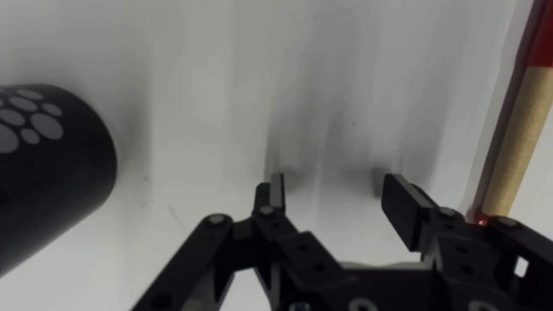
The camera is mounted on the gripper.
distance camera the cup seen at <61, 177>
13.6 cm
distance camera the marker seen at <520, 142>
15.2 cm
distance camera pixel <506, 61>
15.3 cm
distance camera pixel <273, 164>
17.5 cm
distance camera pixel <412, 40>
15.4 cm
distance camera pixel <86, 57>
16.8 cm
